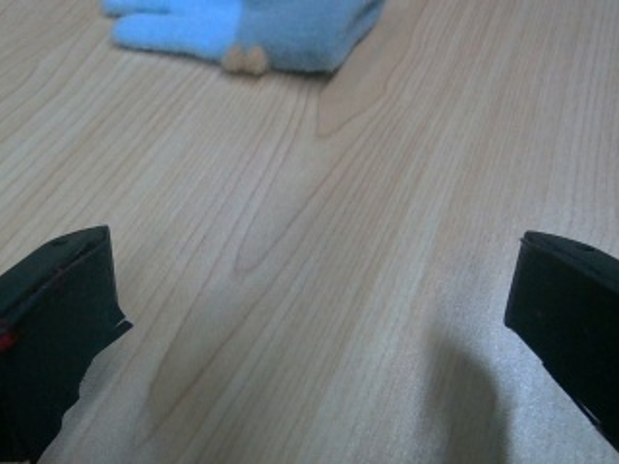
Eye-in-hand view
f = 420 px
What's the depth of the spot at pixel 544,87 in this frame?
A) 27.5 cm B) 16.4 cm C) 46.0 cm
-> B
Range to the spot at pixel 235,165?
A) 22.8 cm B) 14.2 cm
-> B
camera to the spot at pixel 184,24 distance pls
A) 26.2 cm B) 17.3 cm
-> B
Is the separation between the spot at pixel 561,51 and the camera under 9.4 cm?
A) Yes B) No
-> B
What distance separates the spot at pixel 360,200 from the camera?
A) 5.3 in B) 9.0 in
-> A
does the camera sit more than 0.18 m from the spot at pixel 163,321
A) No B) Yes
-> A
